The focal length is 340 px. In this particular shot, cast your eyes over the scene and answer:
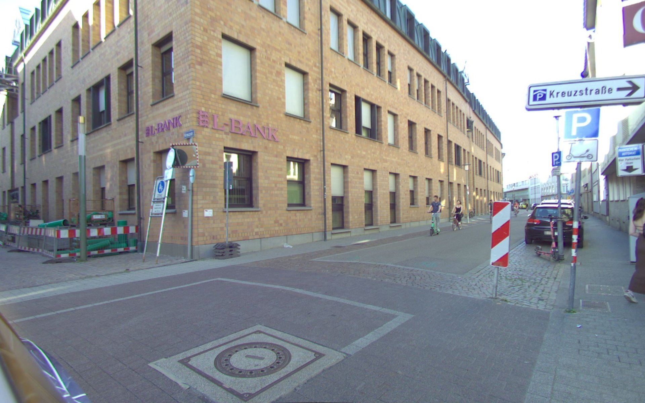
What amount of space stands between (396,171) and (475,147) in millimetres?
25417

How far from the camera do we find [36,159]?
22.2m

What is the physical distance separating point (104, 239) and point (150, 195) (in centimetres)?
229

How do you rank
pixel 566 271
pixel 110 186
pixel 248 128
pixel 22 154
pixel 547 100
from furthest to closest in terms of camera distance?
1. pixel 22 154
2. pixel 110 186
3. pixel 248 128
4. pixel 566 271
5. pixel 547 100

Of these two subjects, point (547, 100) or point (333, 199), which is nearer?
point (547, 100)

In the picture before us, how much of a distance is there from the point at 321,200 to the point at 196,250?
644cm

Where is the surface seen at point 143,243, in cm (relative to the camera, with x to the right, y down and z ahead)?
(-636, 154, 1227)

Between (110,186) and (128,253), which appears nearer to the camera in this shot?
(128,253)

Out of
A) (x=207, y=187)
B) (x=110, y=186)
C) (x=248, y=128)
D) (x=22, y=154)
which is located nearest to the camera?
(x=207, y=187)

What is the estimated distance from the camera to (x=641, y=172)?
821 cm

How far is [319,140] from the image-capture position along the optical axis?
15192 millimetres

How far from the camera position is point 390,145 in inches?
811

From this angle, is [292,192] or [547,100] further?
[292,192]

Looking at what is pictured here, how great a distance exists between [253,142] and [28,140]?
21.6m

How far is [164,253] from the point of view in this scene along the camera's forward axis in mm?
11337

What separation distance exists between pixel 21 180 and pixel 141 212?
20.0 meters

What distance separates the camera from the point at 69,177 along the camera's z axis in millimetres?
17900

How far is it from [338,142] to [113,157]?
9.97 metres

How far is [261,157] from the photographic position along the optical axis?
1243 cm

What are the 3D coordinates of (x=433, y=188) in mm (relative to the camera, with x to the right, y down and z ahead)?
(9134, -924, 26437)

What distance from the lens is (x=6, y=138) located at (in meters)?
28.6

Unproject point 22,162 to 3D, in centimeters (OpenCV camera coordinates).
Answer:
(-2220, -276, 2517)

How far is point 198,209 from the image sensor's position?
10319mm
